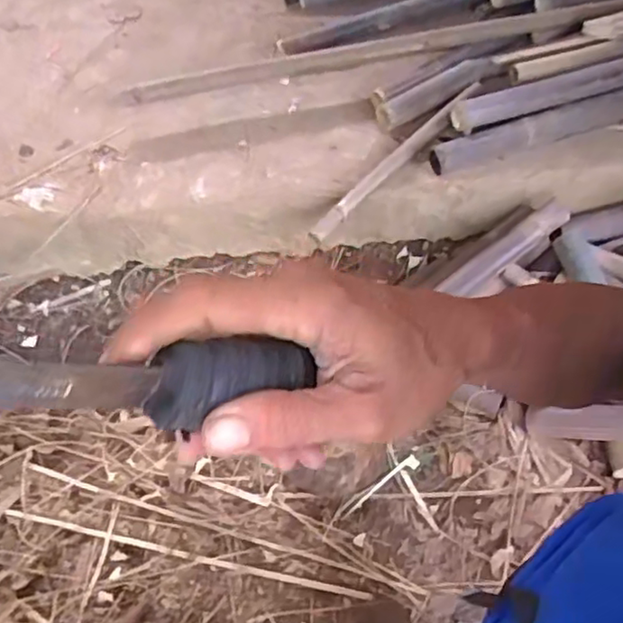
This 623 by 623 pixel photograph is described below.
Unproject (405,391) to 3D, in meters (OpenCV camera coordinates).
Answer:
(0.038, 0.033, 0.259)

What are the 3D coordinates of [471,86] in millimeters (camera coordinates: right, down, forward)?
(442, -619, 1745)

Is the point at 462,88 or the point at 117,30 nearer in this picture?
the point at 462,88

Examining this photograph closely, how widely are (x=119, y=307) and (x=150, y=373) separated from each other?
1623mm

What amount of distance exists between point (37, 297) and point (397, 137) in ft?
3.46

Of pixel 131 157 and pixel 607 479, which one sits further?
pixel 131 157

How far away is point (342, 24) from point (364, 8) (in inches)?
3.46

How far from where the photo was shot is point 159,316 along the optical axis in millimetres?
238

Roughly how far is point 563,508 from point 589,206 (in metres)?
0.76

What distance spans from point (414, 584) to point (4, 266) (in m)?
1.36

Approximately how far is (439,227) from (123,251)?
0.85m

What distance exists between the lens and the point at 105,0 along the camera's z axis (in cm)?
217.6

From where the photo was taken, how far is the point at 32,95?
1.91 metres

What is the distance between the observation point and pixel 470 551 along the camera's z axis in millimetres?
1367

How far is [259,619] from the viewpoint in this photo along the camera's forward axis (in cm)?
134.7

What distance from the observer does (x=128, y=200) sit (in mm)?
1667

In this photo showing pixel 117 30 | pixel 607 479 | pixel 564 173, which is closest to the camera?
pixel 607 479

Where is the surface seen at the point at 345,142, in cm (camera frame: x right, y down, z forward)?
(9.2, -44.6, 169.9)

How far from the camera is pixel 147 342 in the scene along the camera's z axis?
0.24 m

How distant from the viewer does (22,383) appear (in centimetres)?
177.1

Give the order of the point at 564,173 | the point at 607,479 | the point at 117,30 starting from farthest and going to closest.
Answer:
the point at 117,30 > the point at 564,173 > the point at 607,479

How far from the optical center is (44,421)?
1635 mm

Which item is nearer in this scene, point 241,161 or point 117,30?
point 241,161
